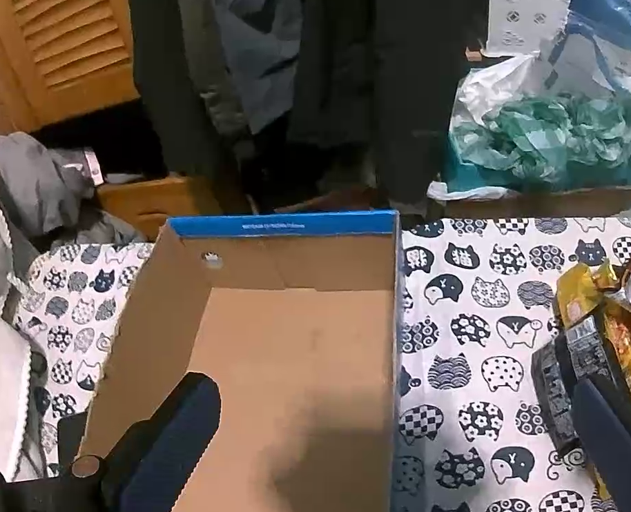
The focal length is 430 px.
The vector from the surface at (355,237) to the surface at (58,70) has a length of 73.9cm.
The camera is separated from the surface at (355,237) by 36.7cm.
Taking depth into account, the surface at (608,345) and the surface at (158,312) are 39.7cm apart.
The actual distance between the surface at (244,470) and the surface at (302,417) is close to 7.4cm.
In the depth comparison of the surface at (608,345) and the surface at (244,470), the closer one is the surface at (608,345).
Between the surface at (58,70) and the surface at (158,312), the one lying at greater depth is the surface at (58,70).
